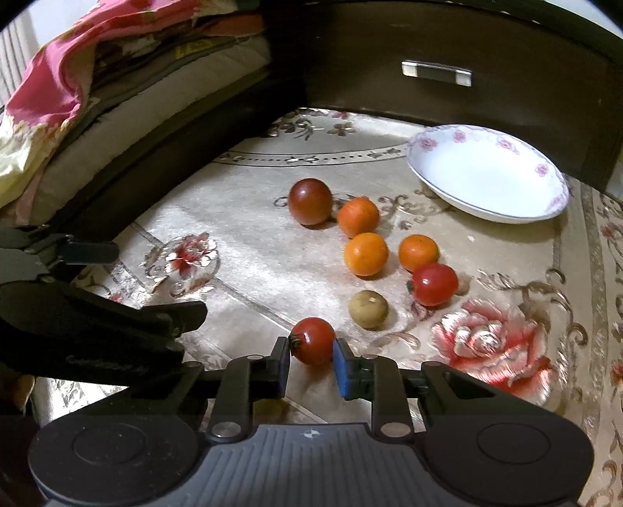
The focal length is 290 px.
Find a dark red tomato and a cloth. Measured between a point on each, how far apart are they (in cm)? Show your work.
Dark red tomato: pixel (312, 337), depth ~ 14.0 cm
Cloth: pixel (273, 273), depth ~ 22.9 cm
Gap in the image plane ~ 4.4 cm
Depth gap = 22.9 - 14.0 = 8.9 cm
Distance = sqrt(gap in the image plane**2 + depth gap**2) = sqrt(4.4**2 + 8.9**2) = 9.9 cm
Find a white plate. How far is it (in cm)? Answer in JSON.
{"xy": [487, 173], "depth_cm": 26.3}
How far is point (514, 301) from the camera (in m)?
0.176
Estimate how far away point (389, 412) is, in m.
0.063
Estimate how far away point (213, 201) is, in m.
0.305
